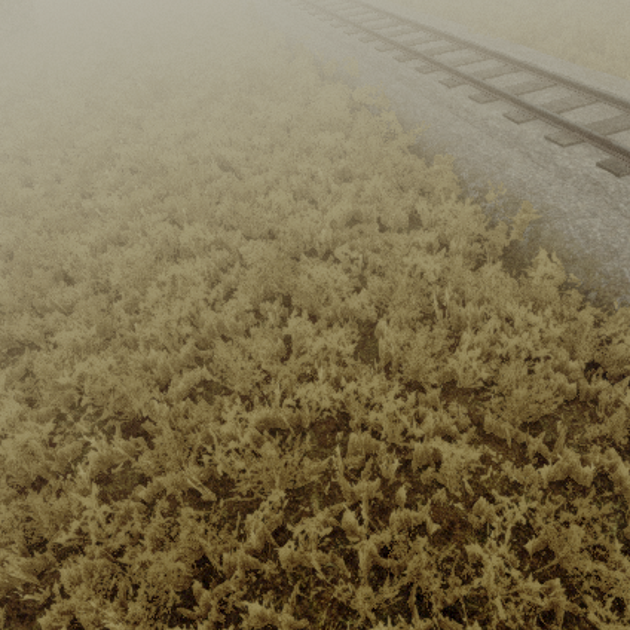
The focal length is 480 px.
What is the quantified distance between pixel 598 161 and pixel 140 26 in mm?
20470

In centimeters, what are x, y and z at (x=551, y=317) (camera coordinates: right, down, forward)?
(290, 1, 570)

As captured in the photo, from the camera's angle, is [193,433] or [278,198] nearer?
[193,433]

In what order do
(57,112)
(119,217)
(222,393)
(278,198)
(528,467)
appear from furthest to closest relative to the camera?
(57,112), (119,217), (278,198), (222,393), (528,467)

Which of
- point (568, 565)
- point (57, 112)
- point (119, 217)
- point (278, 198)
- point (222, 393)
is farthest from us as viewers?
point (57, 112)

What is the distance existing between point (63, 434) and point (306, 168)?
6.17 metres

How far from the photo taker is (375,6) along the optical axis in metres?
16.2

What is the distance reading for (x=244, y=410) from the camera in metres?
5.45

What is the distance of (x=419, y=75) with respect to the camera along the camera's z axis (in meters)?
11.2

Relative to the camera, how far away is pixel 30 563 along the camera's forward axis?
4.68 m

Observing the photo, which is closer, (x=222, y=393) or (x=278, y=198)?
(x=222, y=393)

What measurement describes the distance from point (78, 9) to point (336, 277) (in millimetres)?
27292

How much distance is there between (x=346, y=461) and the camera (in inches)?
200

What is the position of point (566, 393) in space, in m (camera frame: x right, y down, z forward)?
(2.76, 0.83, 5.20)

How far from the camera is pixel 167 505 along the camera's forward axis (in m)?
5.03

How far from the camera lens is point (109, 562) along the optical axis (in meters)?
4.47

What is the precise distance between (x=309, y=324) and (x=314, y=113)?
6905 mm

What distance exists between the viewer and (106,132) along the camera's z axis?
1128cm

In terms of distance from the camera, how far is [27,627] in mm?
4539

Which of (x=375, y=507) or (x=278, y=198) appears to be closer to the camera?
(x=375, y=507)

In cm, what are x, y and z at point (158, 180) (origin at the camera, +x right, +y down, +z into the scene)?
(-301, -263, 910)

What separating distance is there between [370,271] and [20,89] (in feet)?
46.6

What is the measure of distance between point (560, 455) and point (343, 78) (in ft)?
36.3
